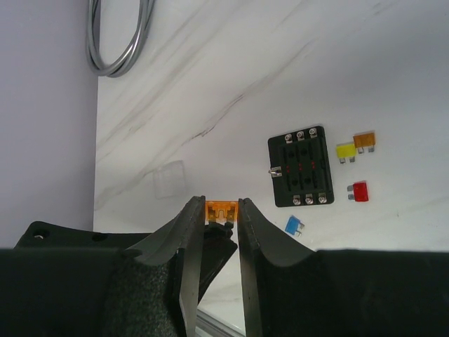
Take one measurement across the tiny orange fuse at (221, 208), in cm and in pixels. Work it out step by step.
Real size ~ 1.1 cm
Edges: (221, 201), (221, 222)
Size in pixels = 222 - 201 = 21 px
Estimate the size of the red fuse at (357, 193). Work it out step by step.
Real size ~ 1.9 cm
Edges: (356, 183), (359, 201)
Size in pixels = sqrt((359 - 356)**2 + (201 - 183)**2) = 18 px
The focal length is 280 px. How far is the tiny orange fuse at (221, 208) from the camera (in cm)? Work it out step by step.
Distance = focal length * real size / size in pixels = 280 * 1.1 / 21 = 14.7 cm
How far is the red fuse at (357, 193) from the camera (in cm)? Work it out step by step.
Distance = focal length * real size / size in pixels = 280 * 1.9 / 18 = 29.6 cm
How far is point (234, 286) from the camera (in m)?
0.384
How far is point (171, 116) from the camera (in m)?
0.479
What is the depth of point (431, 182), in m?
0.237
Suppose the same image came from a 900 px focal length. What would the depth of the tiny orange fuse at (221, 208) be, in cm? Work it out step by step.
Distance = focal length * real size / size in pixels = 900 * 1.1 / 21 = 47.1 cm
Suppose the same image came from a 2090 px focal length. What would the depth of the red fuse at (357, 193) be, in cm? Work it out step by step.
Distance = focal length * real size / size in pixels = 2090 * 1.9 / 18 = 220.6 cm
